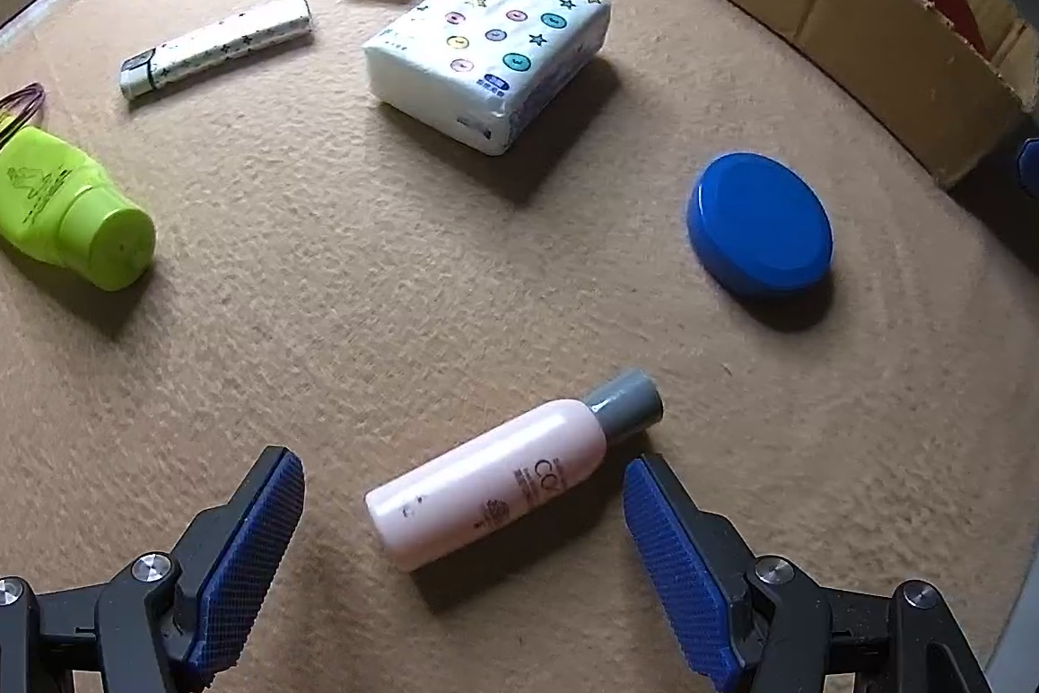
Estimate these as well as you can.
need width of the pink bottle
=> 20 millimetres
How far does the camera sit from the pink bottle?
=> 113 millimetres
